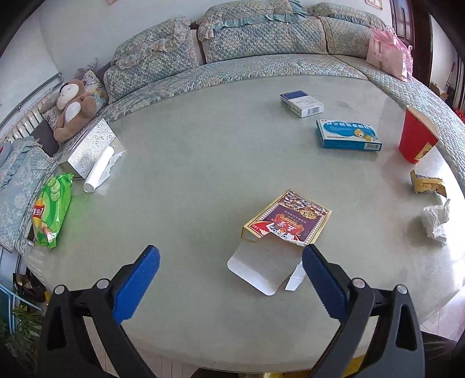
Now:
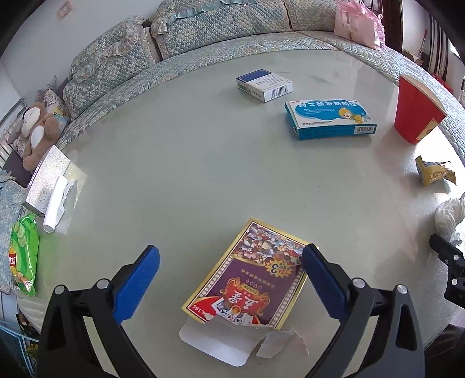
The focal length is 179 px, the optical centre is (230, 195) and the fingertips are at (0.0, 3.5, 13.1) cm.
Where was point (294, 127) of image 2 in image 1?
[321, 138]
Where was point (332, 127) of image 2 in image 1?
[347, 141]
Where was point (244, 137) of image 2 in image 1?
[284, 140]
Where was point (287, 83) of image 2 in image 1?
[319, 105]
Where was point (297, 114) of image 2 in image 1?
[324, 129]
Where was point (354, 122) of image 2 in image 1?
[365, 140]
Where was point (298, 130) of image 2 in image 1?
[323, 140]
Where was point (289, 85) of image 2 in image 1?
[321, 107]
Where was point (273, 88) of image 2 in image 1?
[309, 108]
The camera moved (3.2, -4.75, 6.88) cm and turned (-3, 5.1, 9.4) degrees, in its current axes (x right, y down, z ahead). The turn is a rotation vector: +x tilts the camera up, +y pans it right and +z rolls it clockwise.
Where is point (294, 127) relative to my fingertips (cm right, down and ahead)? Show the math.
In image 1: (321, 138)
Lens distortion: too large to triangulate
Depth by eye ≈ 18.7 cm
Right of the camera ≈ 7.5 cm
Down from the camera ≈ -7.9 cm
From the fingertips = (right, down, depth) − fingertips = (7.5, -7.9, 18.7) − (0.0, 3.5, 13.1) = (7.5, -11.4, 5.6) cm
Between the fingers? no
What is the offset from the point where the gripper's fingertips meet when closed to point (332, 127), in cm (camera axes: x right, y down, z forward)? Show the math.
In image 1: (347, 141)
Lens distortion: too large to triangulate
Depth by eye ≈ 17.0 cm
Right of the camera ≈ 11.7 cm
Down from the camera ≈ -7.8 cm
From the fingertips = (right, down, depth) − fingertips = (11.7, -7.8, 17.0) − (0.0, 3.5, 13.1) = (11.7, -11.3, 3.9) cm
Between the fingers? no
